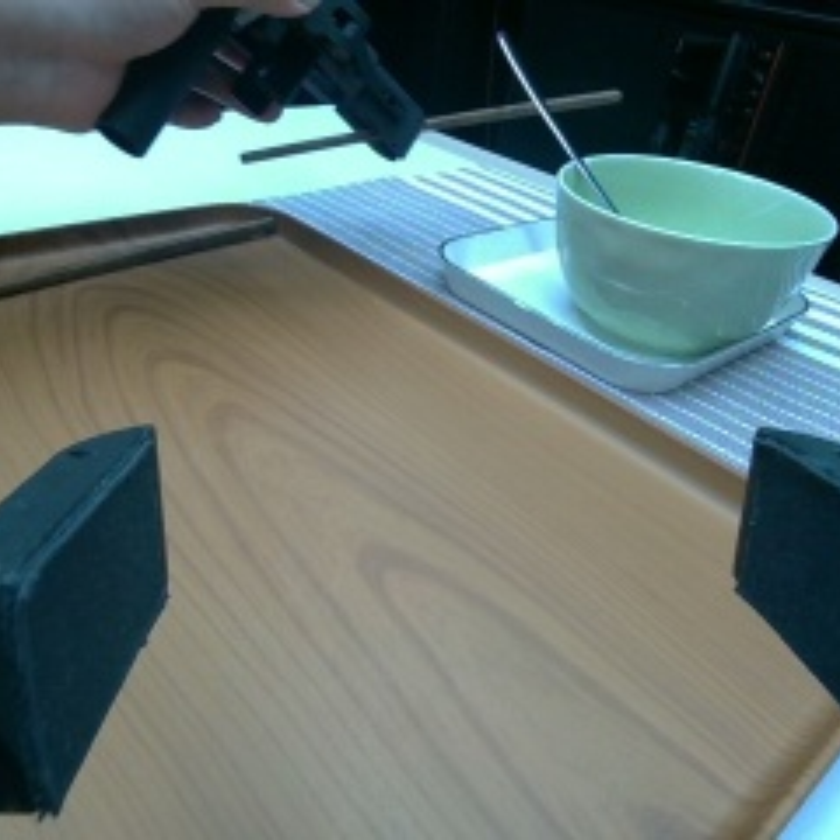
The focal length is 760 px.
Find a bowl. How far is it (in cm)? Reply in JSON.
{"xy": [691, 267], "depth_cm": 30.3}
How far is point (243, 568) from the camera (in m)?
0.212
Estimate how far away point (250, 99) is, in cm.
34.3
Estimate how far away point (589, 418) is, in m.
0.293
